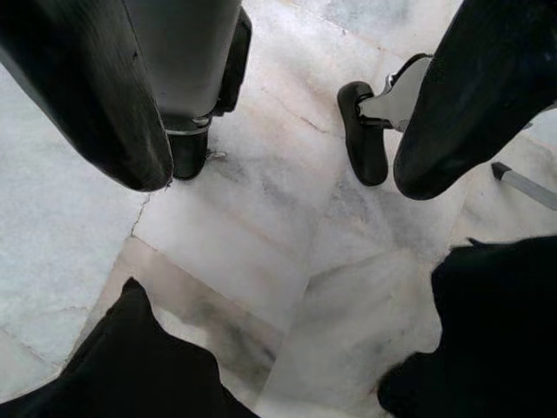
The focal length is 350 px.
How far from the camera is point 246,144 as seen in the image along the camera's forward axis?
1.912 feet

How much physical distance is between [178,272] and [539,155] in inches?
28.39

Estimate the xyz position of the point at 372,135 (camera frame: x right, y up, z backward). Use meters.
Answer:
(0.170, 0.139, -0.601)

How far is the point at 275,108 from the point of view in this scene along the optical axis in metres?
0.591

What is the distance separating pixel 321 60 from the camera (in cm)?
60.4

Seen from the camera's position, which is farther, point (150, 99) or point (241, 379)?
point (241, 379)

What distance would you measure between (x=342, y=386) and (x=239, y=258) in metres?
0.286

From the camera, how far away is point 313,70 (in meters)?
0.601

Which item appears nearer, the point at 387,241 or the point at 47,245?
the point at 47,245

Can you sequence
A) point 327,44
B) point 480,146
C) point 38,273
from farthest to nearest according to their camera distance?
point 327,44 → point 38,273 → point 480,146

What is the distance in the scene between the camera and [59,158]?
0.532 m

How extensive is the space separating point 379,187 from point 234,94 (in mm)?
427

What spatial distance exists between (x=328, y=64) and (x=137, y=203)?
401 millimetres

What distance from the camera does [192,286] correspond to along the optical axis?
0.557 meters

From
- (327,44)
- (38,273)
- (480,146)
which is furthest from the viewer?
(327,44)

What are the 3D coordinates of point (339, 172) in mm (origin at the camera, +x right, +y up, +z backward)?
(114, 75, -610)

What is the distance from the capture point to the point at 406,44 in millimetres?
637

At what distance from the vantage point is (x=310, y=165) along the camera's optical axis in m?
0.601

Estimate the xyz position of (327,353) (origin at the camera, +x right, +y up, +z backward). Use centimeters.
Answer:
(9.0, -23.7, -59.4)

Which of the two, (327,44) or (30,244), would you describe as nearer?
(30,244)

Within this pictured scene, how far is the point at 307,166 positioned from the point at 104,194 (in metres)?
0.332

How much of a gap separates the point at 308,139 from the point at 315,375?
406 millimetres

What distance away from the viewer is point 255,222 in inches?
22.88
